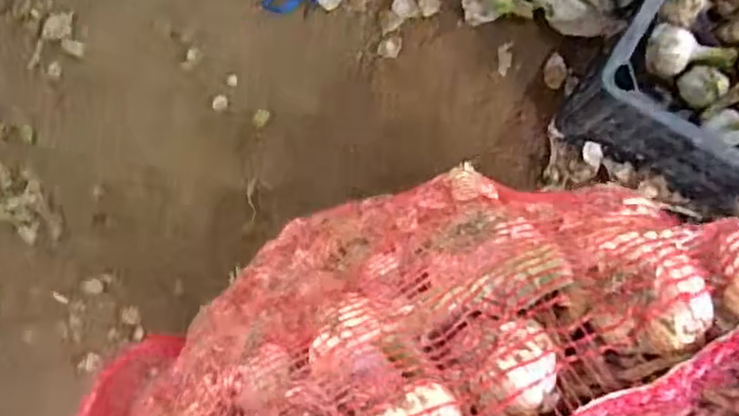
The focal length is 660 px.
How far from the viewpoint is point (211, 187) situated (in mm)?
844

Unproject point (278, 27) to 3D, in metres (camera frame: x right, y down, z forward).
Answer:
(-0.118, -0.232, 0.830)

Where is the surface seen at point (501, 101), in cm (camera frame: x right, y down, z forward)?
(16.1, -13.1, 80.8)

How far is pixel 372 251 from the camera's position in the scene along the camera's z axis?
0.35 meters

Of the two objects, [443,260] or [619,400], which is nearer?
[619,400]

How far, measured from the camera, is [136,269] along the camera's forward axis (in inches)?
33.59

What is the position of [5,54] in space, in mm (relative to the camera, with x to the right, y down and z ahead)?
(-493, -208, 856)

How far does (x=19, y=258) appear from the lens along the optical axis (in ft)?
2.83

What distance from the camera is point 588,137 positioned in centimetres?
78.5

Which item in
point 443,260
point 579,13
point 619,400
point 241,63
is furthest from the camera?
point 241,63

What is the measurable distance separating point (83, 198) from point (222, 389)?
62.0cm

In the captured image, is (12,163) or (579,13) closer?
(579,13)

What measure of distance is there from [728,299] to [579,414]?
7.8 cm

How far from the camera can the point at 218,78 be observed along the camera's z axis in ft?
2.74

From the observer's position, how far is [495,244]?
302 mm

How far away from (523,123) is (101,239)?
56.4cm

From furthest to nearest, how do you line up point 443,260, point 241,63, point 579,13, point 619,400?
point 241,63
point 579,13
point 443,260
point 619,400

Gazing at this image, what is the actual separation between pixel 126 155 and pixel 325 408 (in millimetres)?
666

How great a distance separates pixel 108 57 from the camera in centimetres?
84.3

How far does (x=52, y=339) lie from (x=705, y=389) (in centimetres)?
80.1

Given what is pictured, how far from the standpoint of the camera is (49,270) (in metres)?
0.86

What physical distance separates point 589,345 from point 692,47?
569 millimetres

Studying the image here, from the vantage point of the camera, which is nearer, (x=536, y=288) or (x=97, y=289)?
(x=536, y=288)
